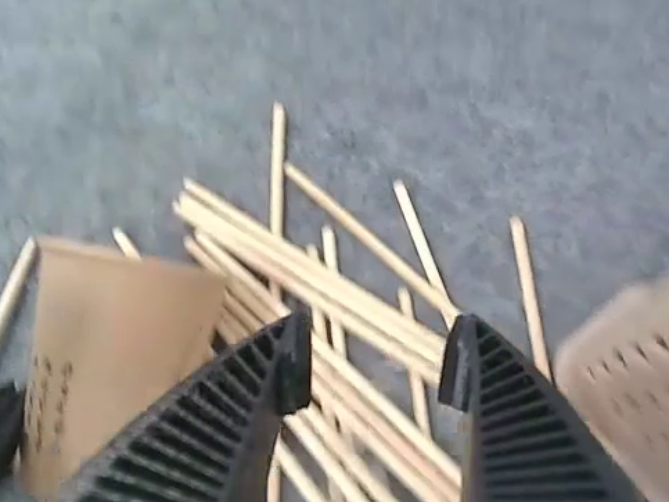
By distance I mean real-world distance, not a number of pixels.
Give an estimate of the distance between the spot at [507, 470] and the spot at [394, 198].
226 mm
Depth ordering question: the spot at [42, 474] in front of the spot at [394, 198] relative to the camera? True or false?
true
How far from the camera would you say the spot at [356, 452] is?
271 mm
Find the distance between the spot at [340, 348] and the camera.
285 mm
Is the spot at [517, 113] more than 410 mm from where the picture was taken? True or false?
false
Please determine whether the spot at [507, 470] is closer to the camera than the spot at [190, 56]. True or false?
true
Checking: how far is the spot at [356, 452] from the spot at [190, 56]?
225 mm
